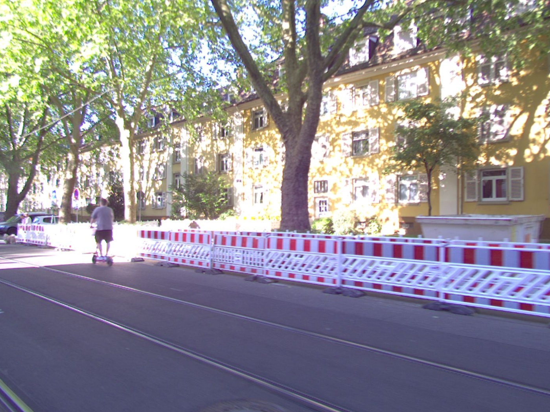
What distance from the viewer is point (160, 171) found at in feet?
135

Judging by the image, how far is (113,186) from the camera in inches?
1622

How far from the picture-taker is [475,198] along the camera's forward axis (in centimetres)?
1982

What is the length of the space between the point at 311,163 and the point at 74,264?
27.1 ft

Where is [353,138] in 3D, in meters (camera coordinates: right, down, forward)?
(4.99, -4.18, 24.96)

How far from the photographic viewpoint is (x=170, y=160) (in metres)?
39.2

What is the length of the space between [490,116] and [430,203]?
15.1ft

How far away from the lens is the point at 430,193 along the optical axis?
1911 centimetres

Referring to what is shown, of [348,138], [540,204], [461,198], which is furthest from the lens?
[348,138]

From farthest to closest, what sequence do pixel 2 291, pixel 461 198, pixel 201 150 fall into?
pixel 201 150
pixel 461 198
pixel 2 291

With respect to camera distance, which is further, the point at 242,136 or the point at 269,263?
the point at 242,136

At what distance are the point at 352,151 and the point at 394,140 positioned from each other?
2.88 metres

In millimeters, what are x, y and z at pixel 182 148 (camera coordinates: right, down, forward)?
(-8929, -5362, 37873)

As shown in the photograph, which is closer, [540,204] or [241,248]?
[241,248]

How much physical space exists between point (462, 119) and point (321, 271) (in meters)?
11.6

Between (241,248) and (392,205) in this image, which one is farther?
(392,205)

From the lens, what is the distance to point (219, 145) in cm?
3442

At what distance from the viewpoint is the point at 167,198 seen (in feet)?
129

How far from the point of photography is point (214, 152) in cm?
3479

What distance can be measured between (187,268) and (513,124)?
16.9 m

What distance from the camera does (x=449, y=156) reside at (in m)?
17.0

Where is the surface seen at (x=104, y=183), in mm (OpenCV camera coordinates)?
(-21066, -2767, 48825)

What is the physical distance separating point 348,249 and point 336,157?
60.4ft
